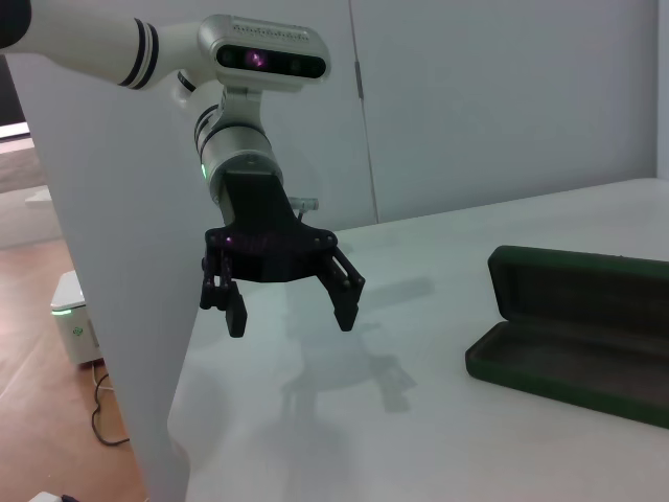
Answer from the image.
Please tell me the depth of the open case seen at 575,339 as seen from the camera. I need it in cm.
46.3cm
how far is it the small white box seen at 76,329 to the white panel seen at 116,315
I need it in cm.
155.9cm
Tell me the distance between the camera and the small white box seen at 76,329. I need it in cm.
218.3cm
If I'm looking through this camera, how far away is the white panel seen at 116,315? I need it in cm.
77.1cm
